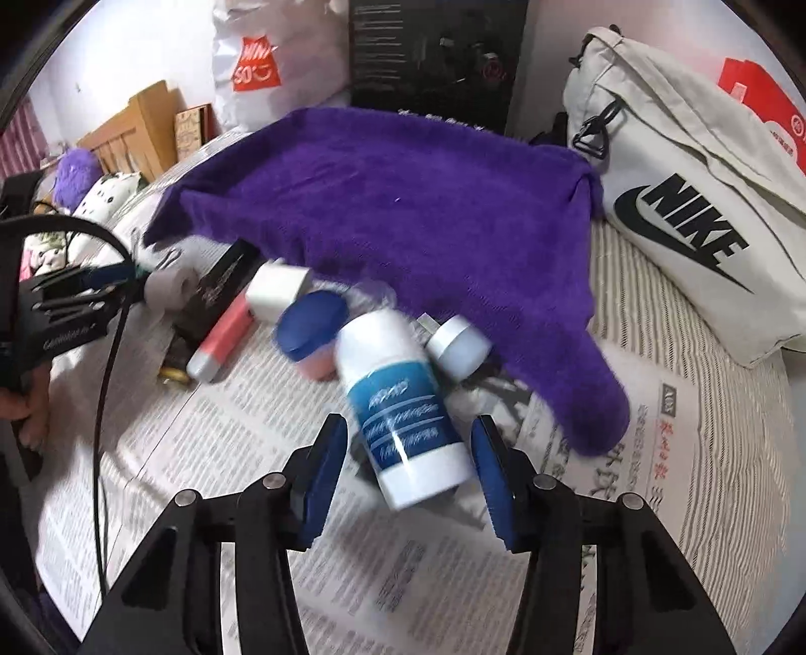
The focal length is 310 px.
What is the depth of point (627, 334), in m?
0.169
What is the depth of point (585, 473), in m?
0.122
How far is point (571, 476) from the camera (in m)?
0.122
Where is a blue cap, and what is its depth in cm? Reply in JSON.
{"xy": [315, 319], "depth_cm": 12.4}
